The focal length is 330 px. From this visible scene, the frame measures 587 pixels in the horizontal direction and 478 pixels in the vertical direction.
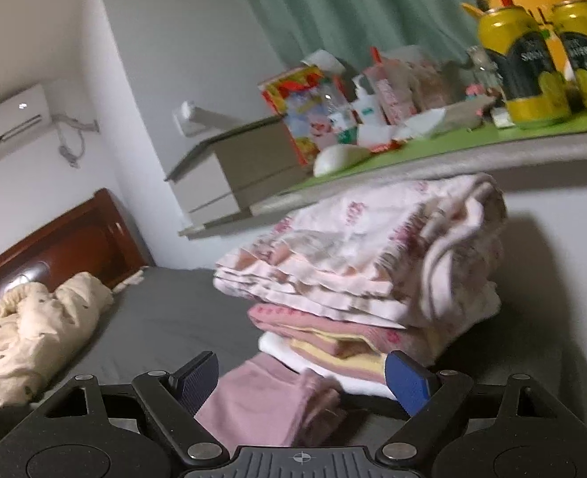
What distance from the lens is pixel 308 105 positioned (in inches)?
35.65

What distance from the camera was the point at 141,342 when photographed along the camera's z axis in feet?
2.097

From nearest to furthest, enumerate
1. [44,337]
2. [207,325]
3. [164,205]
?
[207,325] < [44,337] < [164,205]

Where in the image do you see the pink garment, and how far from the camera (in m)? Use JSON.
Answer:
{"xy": [267, 407], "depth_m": 0.238}

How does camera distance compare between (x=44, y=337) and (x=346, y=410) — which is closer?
(x=346, y=410)

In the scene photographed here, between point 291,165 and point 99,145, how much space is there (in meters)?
1.819

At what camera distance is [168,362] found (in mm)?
481

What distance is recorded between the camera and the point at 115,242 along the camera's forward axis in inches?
70.27

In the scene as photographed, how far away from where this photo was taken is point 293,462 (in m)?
0.051

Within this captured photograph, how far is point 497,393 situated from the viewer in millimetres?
69

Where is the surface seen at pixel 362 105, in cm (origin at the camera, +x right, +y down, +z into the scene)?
(17.0, -33.7, 76.9)

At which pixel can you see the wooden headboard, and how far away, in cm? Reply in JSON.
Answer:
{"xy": [49, 243], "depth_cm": 158.7}

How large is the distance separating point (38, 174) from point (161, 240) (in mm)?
1111

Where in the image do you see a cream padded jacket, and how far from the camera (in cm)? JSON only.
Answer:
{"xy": [36, 323], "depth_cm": 70.5}

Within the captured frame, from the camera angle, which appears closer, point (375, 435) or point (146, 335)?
point (375, 435)

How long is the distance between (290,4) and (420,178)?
3.675 ft

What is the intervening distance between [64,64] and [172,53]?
1.326 meters

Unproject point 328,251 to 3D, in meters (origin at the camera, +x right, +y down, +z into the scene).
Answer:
(0.025, 0.009, 0.229)

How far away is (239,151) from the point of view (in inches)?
23.27

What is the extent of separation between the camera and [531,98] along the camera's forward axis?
21.5cm
